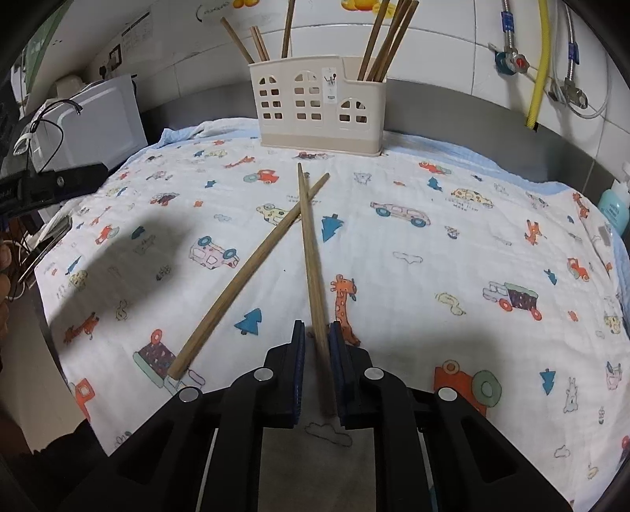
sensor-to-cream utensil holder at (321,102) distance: 0.266m
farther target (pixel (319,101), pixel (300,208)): pixel (319,101)
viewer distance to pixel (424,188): 0.238m
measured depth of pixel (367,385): 0.073m
